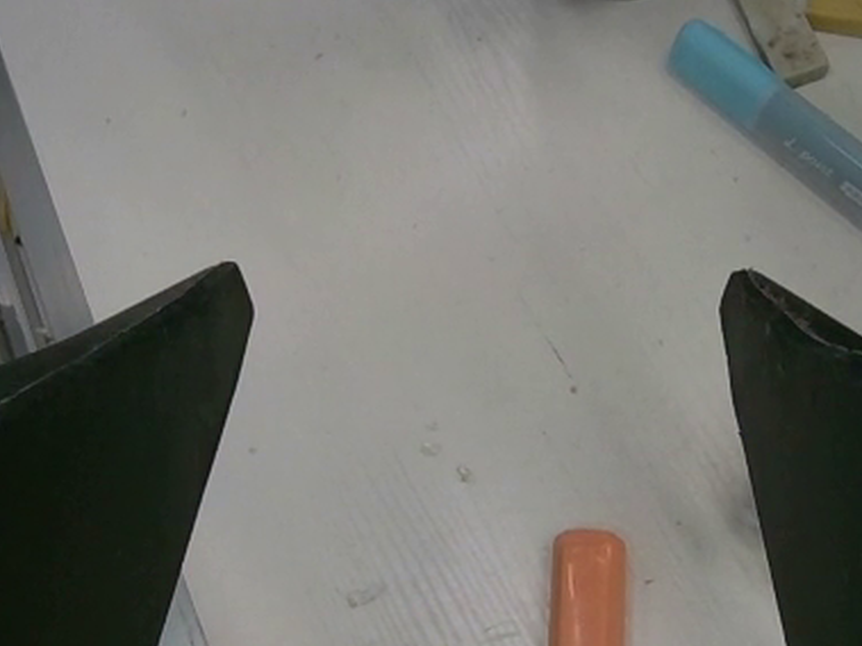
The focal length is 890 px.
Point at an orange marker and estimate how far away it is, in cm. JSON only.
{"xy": [590, 556], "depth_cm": 28.0}
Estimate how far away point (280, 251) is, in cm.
35.9
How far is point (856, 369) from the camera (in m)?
0.10
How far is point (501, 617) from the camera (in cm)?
29.1
